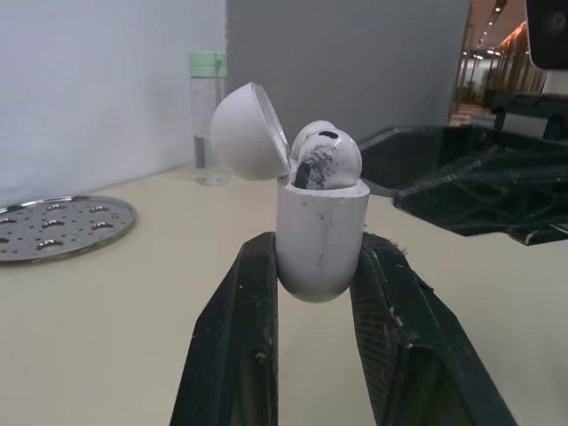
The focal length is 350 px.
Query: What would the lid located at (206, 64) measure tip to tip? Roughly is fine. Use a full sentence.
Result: At its longest, the lid located at (206, 64) measures roughly 7 cm.
